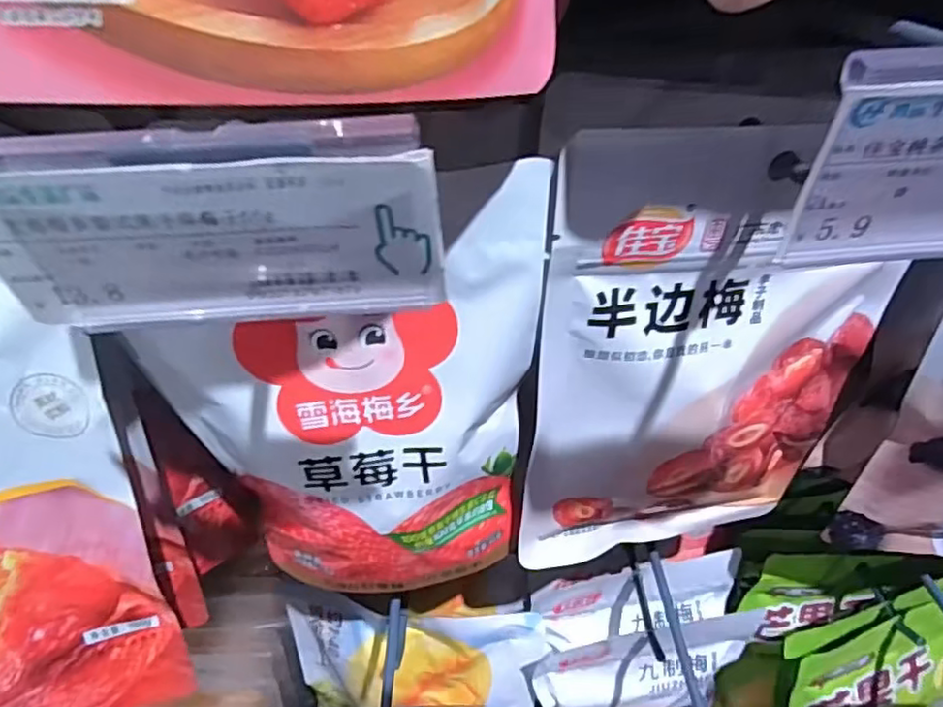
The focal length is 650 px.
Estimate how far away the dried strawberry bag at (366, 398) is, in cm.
27.8
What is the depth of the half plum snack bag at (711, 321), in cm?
29.1
